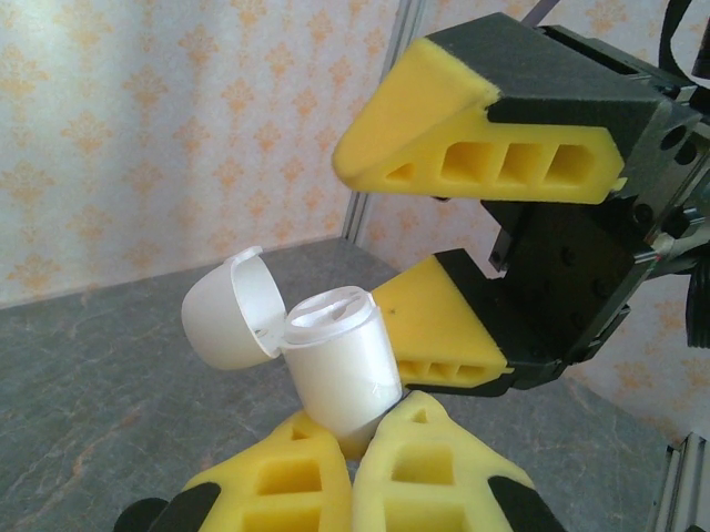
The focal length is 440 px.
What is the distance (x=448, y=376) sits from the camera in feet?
0.528

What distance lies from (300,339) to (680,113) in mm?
98

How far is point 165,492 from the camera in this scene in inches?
15.66

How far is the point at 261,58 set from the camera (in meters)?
0.673

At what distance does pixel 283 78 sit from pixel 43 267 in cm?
45.6

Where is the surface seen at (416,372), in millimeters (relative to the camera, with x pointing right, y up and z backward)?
(25, -39, -160)

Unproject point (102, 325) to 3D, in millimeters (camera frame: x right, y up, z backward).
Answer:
(-324, -76, -568)

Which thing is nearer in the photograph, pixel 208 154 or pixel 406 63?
pixel 406 63

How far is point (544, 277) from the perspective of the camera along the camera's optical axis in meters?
0.160

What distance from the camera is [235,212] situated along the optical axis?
777 mm

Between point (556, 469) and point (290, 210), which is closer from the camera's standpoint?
point (556, 469)

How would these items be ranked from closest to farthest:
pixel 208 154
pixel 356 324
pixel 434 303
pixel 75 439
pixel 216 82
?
1. pixel 356 324
2. pixel 434 303
3. pixel 75 439
4. pixel 216 82
5. pixel 208 154

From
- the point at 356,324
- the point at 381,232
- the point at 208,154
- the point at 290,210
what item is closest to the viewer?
the point at 356,324

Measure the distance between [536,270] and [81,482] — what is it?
42.9 cm

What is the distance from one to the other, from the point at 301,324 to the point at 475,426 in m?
0.554

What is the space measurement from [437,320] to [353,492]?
0.109m

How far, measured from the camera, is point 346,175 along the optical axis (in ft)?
0.328

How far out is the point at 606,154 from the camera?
0.307 ft

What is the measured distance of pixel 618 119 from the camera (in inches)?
3.45

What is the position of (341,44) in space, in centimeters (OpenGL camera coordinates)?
(-1.5, 39.6, -77.2)

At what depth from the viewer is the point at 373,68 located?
33.71 inches

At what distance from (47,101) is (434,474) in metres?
0.606

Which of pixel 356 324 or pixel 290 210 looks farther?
pixel 290 210
